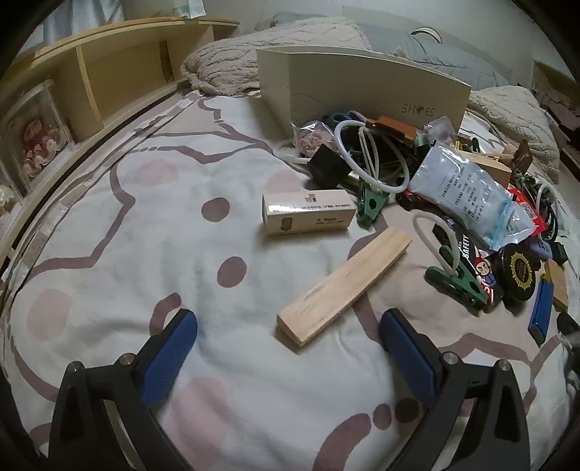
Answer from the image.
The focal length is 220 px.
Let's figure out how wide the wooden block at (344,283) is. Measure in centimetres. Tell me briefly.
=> The wooden block at (344,283) measures 1.9 cm across.
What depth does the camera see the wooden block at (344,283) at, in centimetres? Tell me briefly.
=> The wooden block at (344,283) sits 10.5 cm from the camera.
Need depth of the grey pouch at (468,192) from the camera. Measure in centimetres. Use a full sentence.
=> Measured from the camera, the grey pouch at (468,192) is 13.9 cm away.
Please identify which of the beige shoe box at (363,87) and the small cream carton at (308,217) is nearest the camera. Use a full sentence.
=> Between the beige shoe box at (363,87) and the small cream carton at (308,217), the one more in the foreground is the small cream carton.
